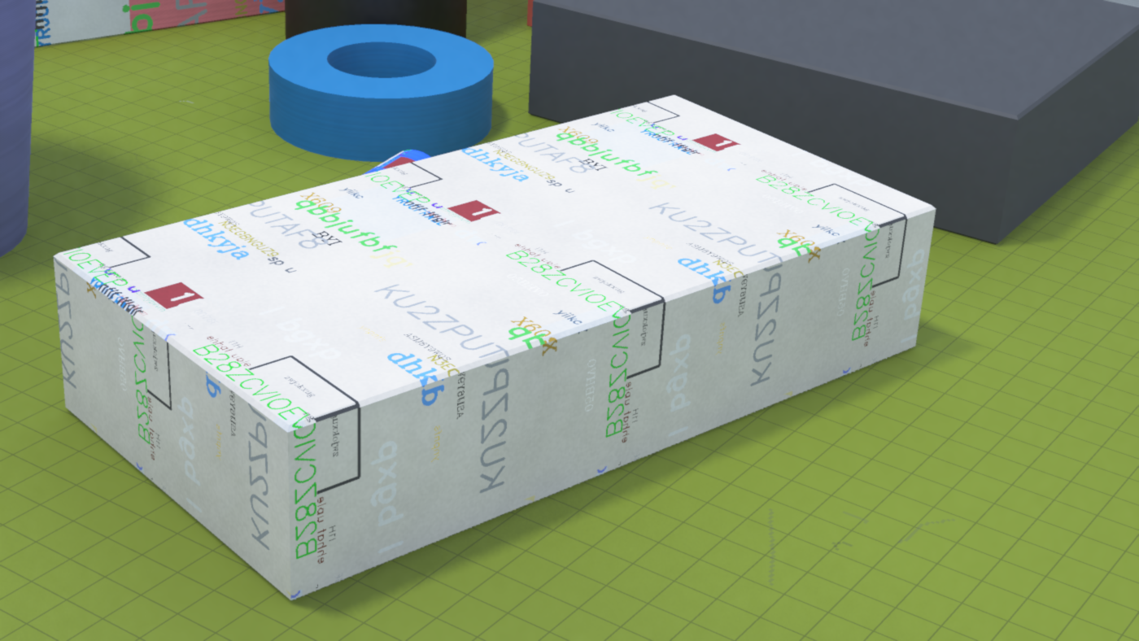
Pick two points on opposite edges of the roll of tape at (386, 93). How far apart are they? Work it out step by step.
Actual size ≈ 6.4 cm
Edge pixels: (269, 93), (491, 93)
Size in pixels = 491 - 269 = 222 px
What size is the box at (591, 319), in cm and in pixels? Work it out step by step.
Actual size ≈ 18.8 cm
Edge pixels: (108, 443), (932, 232)
Size in pixels = √((932 - 108)² + (443 - 232)²) = 851 px
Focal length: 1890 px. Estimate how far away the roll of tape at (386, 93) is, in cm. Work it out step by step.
Distance = focal length × actual size / size in pixels = 1890 × 6.4 / 222 = 54.5 cm
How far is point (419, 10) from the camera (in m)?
0.602
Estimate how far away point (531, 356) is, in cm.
36.1
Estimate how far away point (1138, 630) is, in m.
0.350
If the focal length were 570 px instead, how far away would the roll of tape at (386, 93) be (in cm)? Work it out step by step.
Distance = focal length × actual size / size in pixels = 570 × 6.4 / 222 = 16.4 cm
